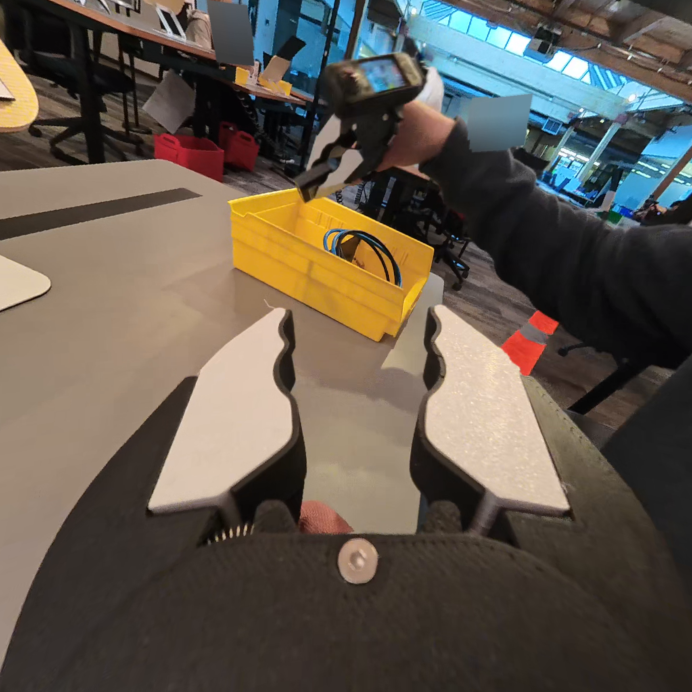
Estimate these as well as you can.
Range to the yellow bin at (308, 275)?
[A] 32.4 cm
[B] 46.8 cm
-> B
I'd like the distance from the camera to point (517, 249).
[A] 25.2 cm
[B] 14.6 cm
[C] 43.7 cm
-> C
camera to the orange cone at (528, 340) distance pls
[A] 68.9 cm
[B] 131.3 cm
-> B
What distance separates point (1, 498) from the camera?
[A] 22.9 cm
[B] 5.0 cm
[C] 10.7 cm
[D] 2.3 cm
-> A
